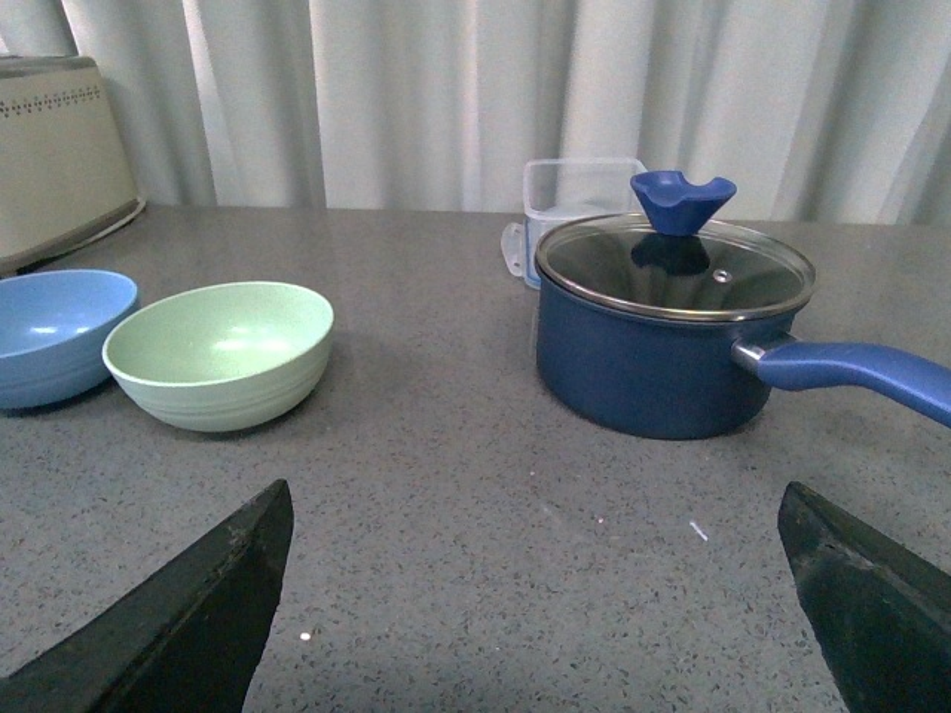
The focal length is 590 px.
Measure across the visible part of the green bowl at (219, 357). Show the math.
Actual size ≈ 11.8 cm
Edge pixels: (116, 379), (330, 336)
Size in pixels = √((330 − 116)² + (379 − 336)²) = 218 px
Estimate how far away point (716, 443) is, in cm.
36.0
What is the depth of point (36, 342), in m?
0.447
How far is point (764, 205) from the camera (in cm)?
73.9
